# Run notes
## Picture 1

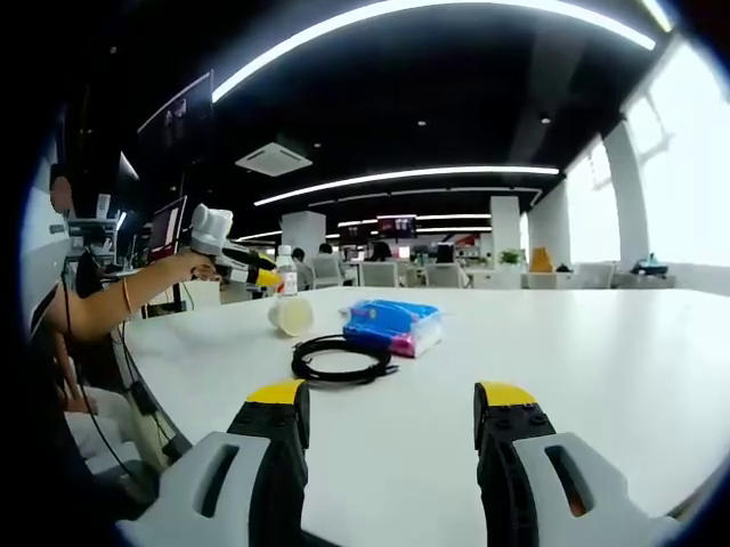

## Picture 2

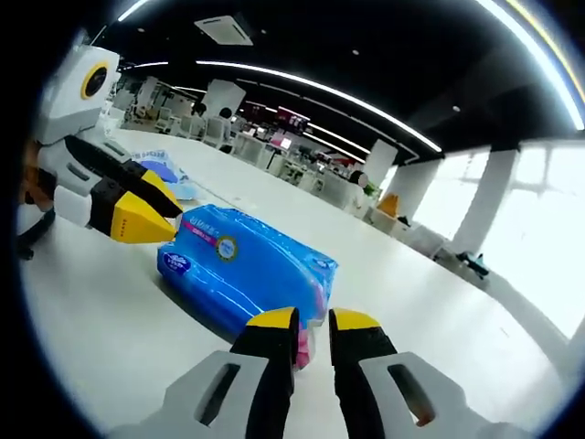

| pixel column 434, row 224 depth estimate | 2.4 m. |
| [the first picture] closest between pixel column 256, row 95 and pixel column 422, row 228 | Pixel column 256, row 95. |
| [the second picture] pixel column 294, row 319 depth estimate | 0.1 m. |
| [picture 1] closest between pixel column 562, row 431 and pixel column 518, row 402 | Pixel column 518, row 402. |
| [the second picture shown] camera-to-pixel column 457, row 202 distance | 2.0 m. |
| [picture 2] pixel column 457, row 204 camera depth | 2.0 m. |
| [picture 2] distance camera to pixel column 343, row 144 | 4.4 m. |
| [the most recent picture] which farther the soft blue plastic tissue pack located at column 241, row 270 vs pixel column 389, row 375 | The soft blue plastic tissue pack located at column 241, row 270. |
